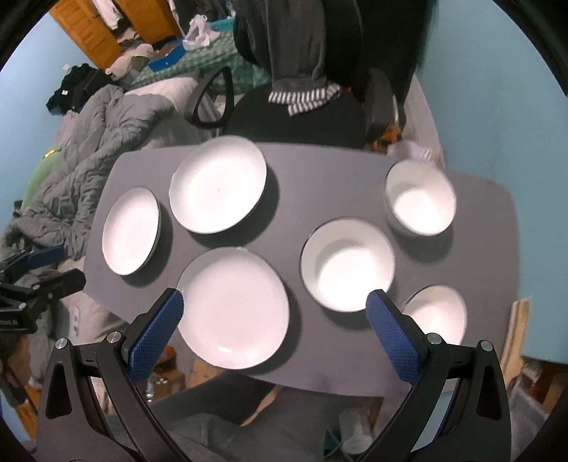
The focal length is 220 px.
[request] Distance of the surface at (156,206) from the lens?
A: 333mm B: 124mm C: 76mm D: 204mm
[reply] A
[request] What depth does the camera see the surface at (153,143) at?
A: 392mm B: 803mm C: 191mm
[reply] B
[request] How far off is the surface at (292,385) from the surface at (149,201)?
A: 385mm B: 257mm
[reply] A
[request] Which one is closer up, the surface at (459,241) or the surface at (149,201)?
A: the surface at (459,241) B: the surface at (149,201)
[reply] A
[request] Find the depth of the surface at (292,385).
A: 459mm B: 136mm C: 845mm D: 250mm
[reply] D
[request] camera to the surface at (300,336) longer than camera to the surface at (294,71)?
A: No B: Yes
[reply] A
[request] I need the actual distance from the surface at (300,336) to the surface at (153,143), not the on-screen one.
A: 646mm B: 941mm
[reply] B
